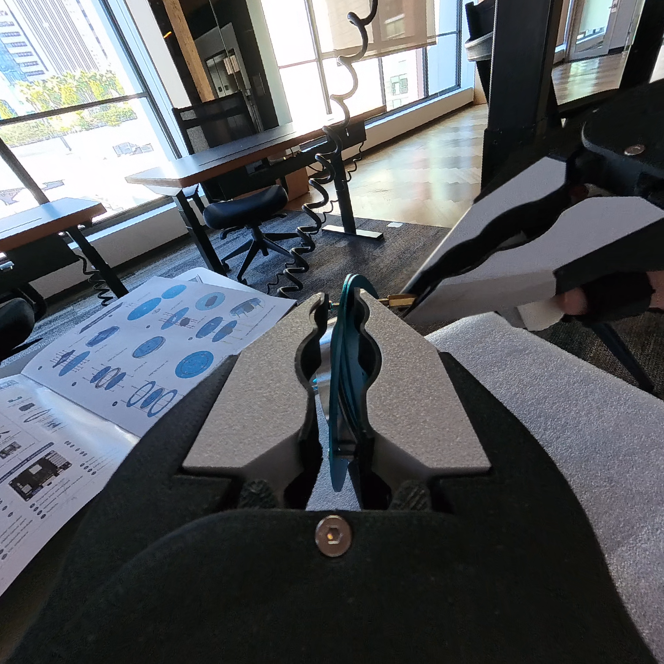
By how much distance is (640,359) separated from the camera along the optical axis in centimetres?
97.3

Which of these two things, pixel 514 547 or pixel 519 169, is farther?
pixel 519 169

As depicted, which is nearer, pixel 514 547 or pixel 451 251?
pixel 514 547

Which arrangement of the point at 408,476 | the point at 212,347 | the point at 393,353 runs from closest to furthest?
the point at 408,476
the point at 393,353
the point at 212,347

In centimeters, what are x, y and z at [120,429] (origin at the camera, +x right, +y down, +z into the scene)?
(-18.8, 8.7, 28.3)

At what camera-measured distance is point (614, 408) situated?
0.187 meters

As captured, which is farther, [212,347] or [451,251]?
[212,347]

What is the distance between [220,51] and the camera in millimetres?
2459

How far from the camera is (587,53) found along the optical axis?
389.6 centimetres

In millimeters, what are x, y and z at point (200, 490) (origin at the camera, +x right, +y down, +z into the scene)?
(-26, 31, 62)

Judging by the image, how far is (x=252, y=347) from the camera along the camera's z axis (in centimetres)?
10.0

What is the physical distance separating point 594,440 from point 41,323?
10.246ft

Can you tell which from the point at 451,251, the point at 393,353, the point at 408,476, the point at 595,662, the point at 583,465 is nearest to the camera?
the point at 595,662

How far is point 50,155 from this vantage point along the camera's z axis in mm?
2469

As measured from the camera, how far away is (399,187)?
2.901 metres

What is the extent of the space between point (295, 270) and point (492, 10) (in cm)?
107.9

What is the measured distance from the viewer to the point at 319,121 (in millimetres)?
1739

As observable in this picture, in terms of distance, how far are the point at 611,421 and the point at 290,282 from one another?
181.3 cm

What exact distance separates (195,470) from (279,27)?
15.157ft

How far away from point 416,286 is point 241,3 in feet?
12.114

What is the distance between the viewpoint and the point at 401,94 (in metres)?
4.769

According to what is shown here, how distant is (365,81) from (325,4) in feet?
3.218

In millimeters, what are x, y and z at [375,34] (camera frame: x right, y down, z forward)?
(577, -3937, 3901)
